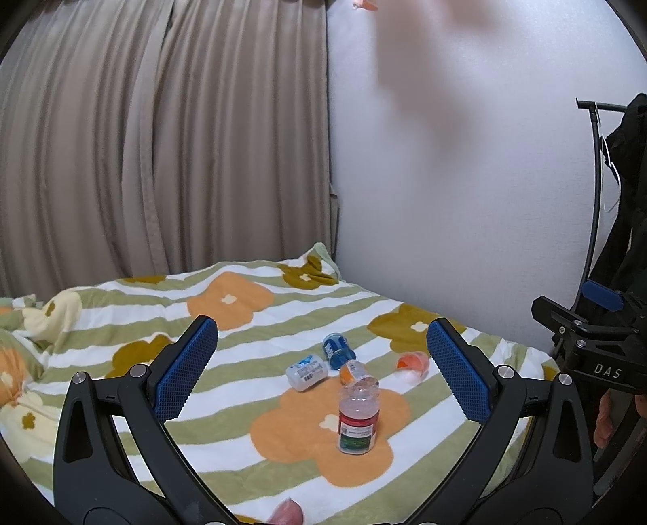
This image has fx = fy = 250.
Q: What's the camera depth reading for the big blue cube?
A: not in this picture
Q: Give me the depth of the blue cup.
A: 0.55m
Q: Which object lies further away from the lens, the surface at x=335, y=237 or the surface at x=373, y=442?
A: the surface at x=335, y=237
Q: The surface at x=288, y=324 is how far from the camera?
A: 0.72m
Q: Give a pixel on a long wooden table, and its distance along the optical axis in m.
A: no long wooden table in this image
